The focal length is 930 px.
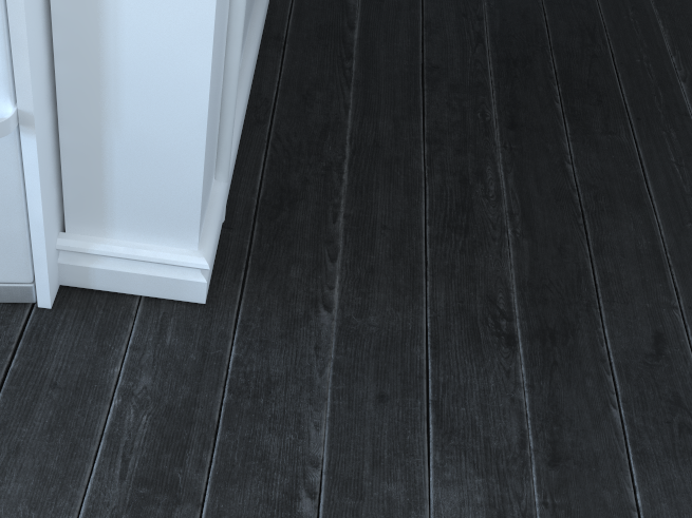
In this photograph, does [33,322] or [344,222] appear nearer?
[33,322]

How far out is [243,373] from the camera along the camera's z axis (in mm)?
1617

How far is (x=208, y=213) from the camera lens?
168cm

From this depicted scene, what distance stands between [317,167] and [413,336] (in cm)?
45

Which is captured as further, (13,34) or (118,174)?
(118,174)

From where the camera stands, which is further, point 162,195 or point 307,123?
point 307,123

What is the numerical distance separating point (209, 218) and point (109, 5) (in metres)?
0.51

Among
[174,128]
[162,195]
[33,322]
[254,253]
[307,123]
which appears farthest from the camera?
[307,123]

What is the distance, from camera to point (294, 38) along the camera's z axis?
2241 millimetres

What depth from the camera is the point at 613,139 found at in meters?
2.17

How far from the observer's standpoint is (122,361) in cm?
160

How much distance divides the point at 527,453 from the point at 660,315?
447 mm

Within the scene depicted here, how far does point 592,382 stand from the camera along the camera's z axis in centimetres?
171

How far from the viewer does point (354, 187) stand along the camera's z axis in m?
1.94

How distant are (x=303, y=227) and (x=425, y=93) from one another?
0.54m

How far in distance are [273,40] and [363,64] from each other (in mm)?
230

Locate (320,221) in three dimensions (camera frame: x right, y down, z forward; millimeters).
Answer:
(-50, -77, 1866)

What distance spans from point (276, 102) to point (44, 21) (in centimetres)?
85

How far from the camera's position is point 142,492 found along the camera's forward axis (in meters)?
1.46

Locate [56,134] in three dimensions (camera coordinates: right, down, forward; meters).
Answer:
(-0.45, -0.19, 1.45)

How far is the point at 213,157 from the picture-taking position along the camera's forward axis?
1637 mm

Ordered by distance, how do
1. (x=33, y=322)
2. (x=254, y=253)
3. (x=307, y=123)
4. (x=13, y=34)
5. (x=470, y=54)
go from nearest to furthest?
(x=13, y=34) → (x=33, y=322) → (x=254, y=253) → (x=307, y=123) → (x=470, y=54)

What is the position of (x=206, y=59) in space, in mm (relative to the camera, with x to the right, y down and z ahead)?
(-199, -283, 1303)
